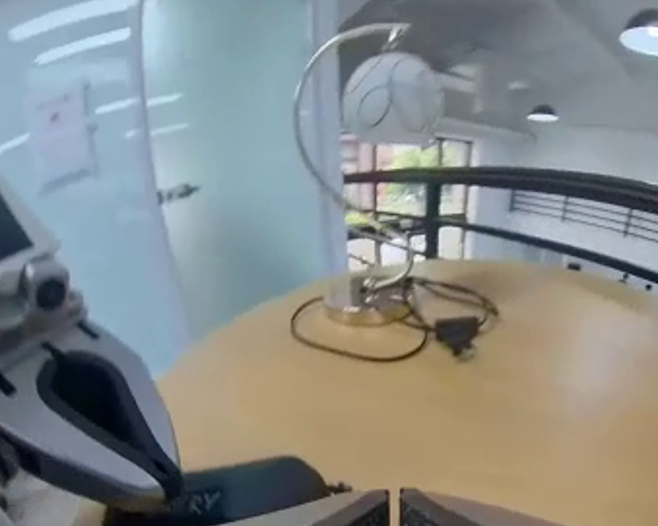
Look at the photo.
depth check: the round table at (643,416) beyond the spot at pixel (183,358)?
no
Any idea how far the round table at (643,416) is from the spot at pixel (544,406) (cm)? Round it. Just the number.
11
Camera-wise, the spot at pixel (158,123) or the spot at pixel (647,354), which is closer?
spot at pixel (647,354)
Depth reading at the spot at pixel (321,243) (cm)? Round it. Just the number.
192
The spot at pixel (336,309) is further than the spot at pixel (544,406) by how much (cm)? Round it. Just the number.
23
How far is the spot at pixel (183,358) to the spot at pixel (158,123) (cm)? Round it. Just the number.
151
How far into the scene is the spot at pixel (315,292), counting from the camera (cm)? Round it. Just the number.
56
